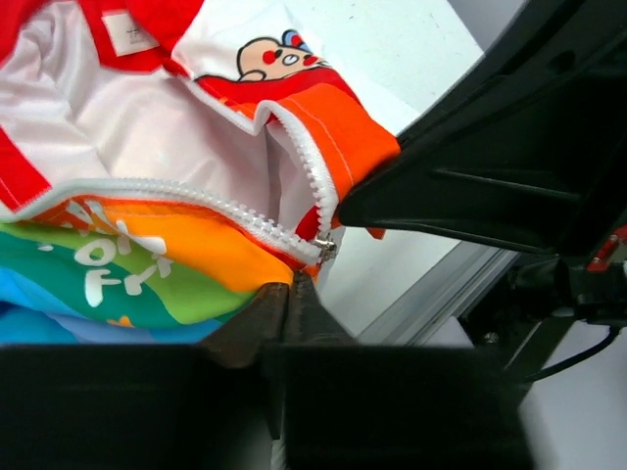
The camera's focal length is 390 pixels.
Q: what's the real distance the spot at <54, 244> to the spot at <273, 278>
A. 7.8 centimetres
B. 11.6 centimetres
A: B
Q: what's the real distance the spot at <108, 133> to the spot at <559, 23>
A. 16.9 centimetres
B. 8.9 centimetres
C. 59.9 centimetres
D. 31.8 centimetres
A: D
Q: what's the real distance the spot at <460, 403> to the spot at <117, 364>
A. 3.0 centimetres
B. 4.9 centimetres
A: A
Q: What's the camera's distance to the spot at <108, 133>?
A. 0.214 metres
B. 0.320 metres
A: B
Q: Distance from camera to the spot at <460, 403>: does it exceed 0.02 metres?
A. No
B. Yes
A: B
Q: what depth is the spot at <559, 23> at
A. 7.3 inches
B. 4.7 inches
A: B
